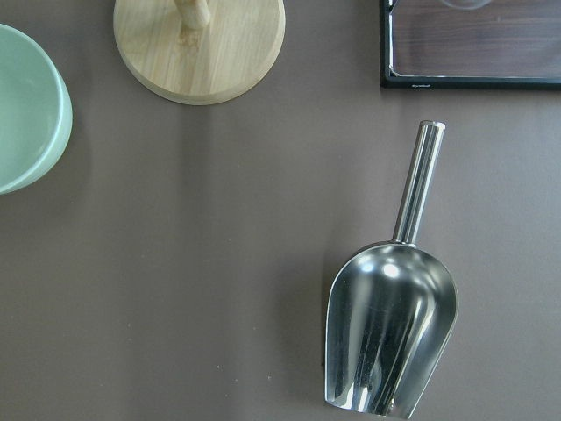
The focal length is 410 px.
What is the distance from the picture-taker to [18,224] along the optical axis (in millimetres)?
348

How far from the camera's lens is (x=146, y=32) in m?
0.350

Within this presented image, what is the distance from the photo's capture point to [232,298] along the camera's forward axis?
345 millimetres

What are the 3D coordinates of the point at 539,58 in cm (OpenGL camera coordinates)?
(22.9, 13.4, -35.8)

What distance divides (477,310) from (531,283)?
5.3 centimetres

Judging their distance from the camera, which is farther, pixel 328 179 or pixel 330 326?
pixel 328 179

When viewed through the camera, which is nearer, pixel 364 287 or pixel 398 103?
pixel 364 287

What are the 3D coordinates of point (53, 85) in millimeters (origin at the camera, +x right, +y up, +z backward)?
(-175, 95, -310)

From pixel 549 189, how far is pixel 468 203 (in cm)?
7.3

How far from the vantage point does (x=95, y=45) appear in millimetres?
361

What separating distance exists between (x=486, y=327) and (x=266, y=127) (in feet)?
0.839

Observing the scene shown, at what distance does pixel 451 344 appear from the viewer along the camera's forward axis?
34.4cm

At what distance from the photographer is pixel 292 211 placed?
35.1 centimetres

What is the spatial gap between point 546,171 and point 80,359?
43.3cm

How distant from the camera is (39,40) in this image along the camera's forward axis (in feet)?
1.184

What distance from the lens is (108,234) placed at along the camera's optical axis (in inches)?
13.71

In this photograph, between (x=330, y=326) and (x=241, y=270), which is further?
(x=241, y=270)

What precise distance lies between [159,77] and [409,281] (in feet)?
0.882

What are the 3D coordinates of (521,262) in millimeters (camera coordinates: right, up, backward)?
(207, -46, -350)

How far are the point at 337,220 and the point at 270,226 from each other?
58 mm

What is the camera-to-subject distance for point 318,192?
35.3 cm
